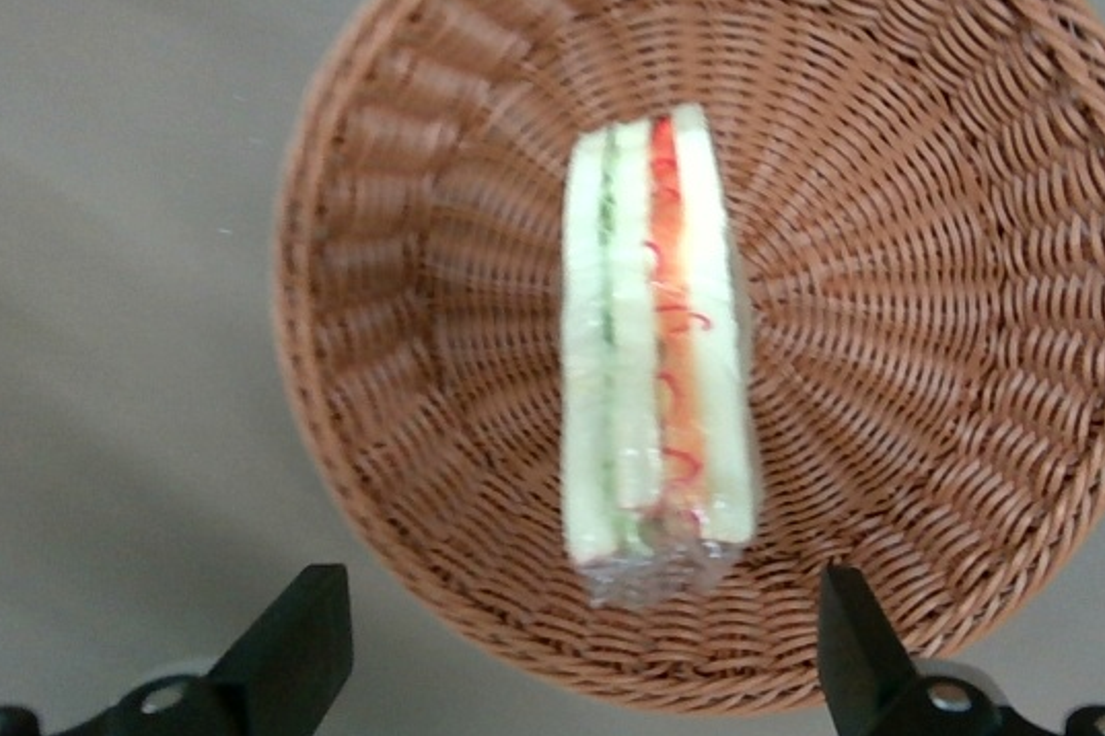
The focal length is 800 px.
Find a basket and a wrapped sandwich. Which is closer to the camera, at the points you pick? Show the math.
Basket: at (951, 231), depth ≈ 28.9 cm
Wrapped sandwich: at (655, 375), depth ≈ 20.9 cm
Compare the depths: 20.9 < 28.9
Closer: wrapped sandwich
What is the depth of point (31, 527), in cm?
34.8
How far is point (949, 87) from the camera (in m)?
0.280
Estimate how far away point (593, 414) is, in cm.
20.8
